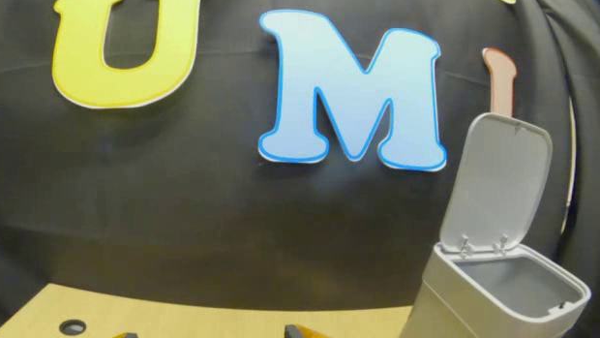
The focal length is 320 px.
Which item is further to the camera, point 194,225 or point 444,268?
point 194,225

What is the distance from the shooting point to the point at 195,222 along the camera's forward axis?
539 millimetres

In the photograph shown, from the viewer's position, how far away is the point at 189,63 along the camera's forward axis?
491 millimetres

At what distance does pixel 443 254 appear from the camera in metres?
0.365

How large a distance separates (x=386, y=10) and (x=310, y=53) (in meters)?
0.241

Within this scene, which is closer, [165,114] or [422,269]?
[165,114]

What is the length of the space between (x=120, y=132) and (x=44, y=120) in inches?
6.81

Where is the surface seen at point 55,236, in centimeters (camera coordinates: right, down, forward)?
(-49.4, 15.3, 47.5)

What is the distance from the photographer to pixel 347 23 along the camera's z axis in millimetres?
561

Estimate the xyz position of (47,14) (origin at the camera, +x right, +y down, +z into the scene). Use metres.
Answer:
(-0.470, -0.396, 0.405)

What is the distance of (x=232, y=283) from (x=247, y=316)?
0.367 ft

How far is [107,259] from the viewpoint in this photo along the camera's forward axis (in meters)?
0.510

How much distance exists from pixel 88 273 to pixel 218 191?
356mm

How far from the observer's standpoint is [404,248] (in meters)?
0.641

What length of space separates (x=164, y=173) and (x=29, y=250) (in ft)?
1.279

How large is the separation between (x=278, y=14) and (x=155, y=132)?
342 mm

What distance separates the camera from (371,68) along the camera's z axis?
0.573 m

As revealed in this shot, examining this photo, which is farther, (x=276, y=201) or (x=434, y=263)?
(x=276, y=201)

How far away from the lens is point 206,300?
1.871 feet

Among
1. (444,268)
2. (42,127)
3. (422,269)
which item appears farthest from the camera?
(422,269)

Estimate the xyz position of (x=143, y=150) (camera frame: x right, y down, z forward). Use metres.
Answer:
(-0.275, -0.042, 0.500)

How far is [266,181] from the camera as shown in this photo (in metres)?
0.559

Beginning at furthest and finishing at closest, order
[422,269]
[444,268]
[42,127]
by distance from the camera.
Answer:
[422,269], [42,127], [444,268]
